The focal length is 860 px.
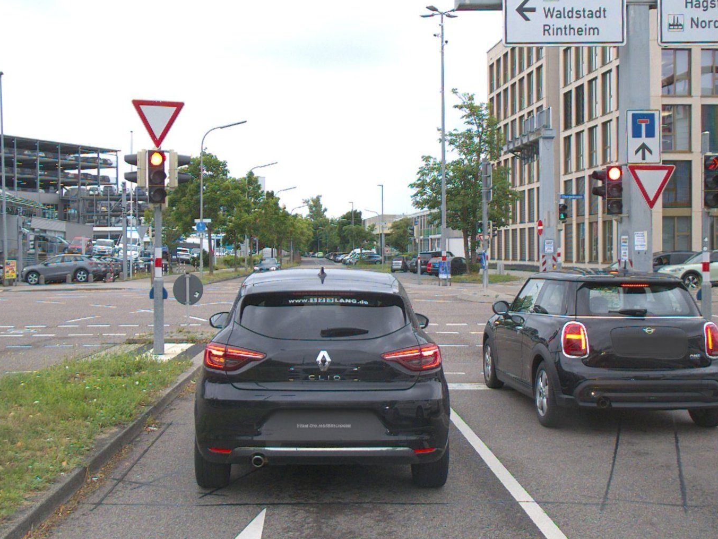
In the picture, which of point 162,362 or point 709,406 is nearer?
point 709,406

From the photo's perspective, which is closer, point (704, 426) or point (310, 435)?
point (310, 435)

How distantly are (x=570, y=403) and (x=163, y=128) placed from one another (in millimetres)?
8393

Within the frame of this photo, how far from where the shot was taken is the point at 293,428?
5259 mm

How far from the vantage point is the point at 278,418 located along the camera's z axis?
5.29m

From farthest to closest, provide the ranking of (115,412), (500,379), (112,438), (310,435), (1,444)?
(500,379)
(115,412)
(112,438)
(1,444)
(310,435)

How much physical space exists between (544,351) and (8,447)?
182 inches

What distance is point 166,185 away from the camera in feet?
216

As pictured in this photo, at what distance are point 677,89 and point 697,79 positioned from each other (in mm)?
1282

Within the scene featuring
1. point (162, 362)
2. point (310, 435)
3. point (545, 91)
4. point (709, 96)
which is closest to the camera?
point (310, 435)

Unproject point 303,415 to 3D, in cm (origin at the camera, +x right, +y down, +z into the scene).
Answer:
(-35, 86, 531)

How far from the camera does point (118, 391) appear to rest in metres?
8.75

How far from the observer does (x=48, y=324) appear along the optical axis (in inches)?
789

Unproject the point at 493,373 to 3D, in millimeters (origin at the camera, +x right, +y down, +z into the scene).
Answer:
(1651, 1219, 10608)

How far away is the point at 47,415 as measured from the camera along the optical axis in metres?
7.56

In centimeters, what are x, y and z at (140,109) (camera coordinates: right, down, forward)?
(-346, -241, 1342)

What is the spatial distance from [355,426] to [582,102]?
219ft

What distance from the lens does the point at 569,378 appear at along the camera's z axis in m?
7.85

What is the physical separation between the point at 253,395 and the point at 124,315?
18.3 m

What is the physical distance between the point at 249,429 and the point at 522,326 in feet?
14.5

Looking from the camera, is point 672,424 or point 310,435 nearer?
point 310,435

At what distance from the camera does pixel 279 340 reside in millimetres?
5438

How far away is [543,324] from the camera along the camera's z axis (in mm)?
8034
